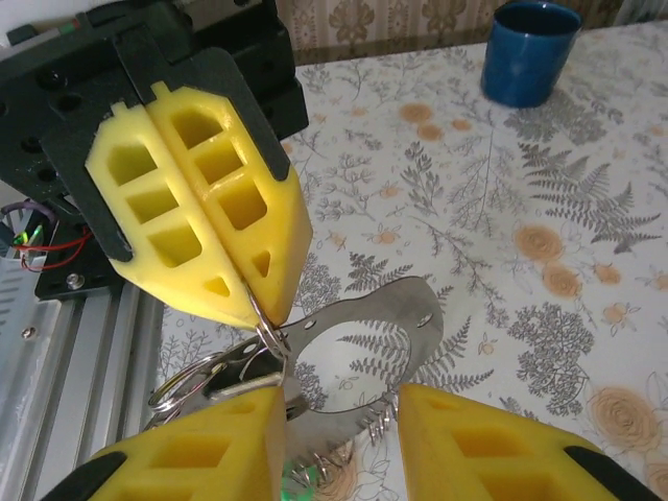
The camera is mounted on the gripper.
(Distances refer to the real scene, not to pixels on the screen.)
How far is the point at <445, 169> away from the point at <44, 207>?
Answer:
Just about 40.6 centimetres.
Compute the depth of the point at <368, 209> in camera coordinates.
Answer:
Close to 38.7 centimetres.
State how much farther from the camera the point at <44, 207> is than the point at <269, 460>.
Answer:
Looks like 32.7 centimetres.
